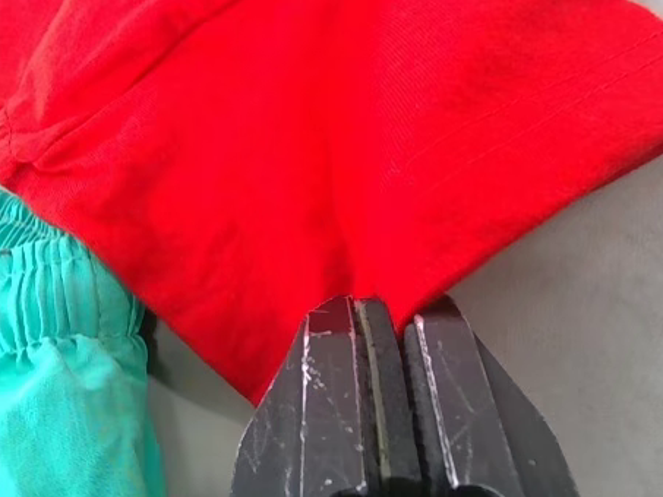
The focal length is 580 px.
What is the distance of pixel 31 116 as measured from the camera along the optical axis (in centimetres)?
14.2

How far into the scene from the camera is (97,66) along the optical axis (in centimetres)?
13.7

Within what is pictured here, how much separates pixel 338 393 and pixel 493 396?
0.017 metres

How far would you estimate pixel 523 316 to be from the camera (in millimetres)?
101

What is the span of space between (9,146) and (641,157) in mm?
141

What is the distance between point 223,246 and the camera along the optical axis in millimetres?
122

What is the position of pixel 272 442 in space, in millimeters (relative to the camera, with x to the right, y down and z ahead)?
(-6, 21, 61)

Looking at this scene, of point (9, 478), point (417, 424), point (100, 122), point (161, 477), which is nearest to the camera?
point (417, 424)

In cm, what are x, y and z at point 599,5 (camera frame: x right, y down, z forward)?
(5.0, -4.5, 10.9)

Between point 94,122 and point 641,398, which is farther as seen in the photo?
point 94,122

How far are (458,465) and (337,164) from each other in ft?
0.233

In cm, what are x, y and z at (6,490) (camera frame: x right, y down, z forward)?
(-5.3, 4.0, 9.0)

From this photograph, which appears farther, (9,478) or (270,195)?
(270,195)

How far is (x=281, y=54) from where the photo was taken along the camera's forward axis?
0.425 feet

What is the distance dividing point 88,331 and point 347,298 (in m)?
0.062

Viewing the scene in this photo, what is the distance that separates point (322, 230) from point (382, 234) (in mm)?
19

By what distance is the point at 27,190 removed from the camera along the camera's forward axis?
139 mm

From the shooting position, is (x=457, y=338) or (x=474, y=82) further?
(x=474, y=82)

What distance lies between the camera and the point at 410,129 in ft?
0.329

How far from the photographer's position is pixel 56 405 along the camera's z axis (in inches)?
3.85

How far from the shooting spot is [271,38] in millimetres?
131

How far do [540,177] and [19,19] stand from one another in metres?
0.203

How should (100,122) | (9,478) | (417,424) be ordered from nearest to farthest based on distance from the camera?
(417,424) < (9,478) < (100,122)
